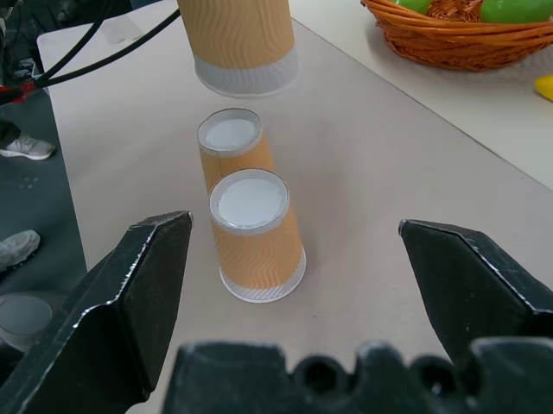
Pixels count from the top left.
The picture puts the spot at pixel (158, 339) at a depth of 70 mm.
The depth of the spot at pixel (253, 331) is 243 mm.
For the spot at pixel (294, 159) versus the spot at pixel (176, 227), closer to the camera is the spot at pixel (176, 227).
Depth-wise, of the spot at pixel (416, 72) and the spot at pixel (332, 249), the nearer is the spot at pixel (332, 249).
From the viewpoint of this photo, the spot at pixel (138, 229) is 75 mm away.
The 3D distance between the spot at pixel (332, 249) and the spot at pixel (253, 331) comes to 92 mm.
